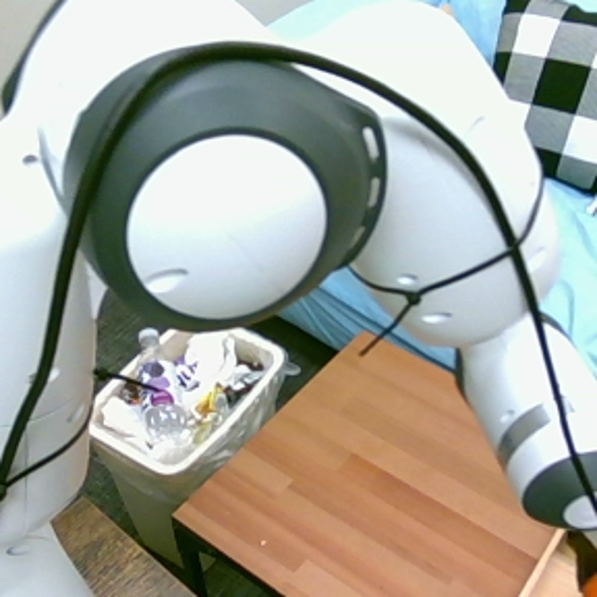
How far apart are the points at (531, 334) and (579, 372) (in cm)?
4.6
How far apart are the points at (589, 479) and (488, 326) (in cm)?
19.2
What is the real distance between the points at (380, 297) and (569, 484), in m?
0.23
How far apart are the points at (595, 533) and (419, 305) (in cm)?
43.4
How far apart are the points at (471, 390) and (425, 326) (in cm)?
23.0
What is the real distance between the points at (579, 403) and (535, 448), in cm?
4.5
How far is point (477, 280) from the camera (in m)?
0.41
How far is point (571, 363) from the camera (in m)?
0.63
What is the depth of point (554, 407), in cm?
59.5
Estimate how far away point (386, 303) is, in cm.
44.6
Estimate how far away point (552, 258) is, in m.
0.43
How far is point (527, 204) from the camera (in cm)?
42.3
